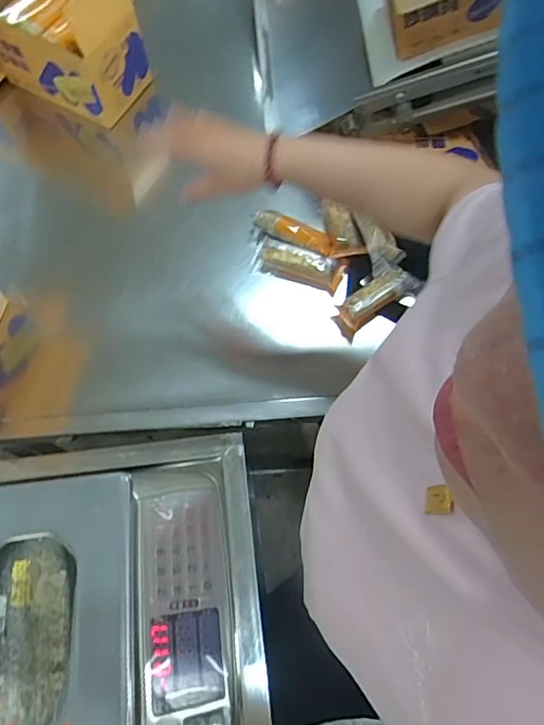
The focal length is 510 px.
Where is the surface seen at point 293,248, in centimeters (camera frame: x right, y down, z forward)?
(3.1, -16.2, 72.6)

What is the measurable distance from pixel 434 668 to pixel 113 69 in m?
0.89

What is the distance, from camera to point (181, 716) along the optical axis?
0.57m

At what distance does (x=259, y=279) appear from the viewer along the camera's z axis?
2.470 ft

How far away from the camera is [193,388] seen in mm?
672

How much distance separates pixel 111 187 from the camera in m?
0.93

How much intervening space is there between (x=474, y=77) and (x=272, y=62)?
0.34 meters

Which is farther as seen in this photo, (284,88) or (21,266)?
(21,266)

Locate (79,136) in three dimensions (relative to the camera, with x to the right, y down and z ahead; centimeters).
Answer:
(-35.5, -41.6, 93.7)

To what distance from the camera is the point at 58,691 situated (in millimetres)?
523

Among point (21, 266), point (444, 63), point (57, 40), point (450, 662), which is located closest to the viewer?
point (450, 662)

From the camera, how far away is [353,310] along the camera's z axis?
68.2 cm

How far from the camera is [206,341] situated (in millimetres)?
741

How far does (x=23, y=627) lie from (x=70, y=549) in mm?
89

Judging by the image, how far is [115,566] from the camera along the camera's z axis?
22.71 inches

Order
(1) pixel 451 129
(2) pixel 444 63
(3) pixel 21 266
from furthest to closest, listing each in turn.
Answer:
(3) pixel 21 266 > (1) pixel 451 129 > (2) pixel 444 63

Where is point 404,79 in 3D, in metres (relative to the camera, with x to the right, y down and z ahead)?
(0.177, -0.377, 0.677)

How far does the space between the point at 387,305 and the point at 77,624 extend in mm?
533

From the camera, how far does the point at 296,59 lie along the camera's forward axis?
2.669ft

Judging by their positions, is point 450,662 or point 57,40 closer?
point 450,662

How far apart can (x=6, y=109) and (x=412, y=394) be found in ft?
3.14

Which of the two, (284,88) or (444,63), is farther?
(284,88)

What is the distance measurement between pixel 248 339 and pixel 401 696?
55.6 centimetres
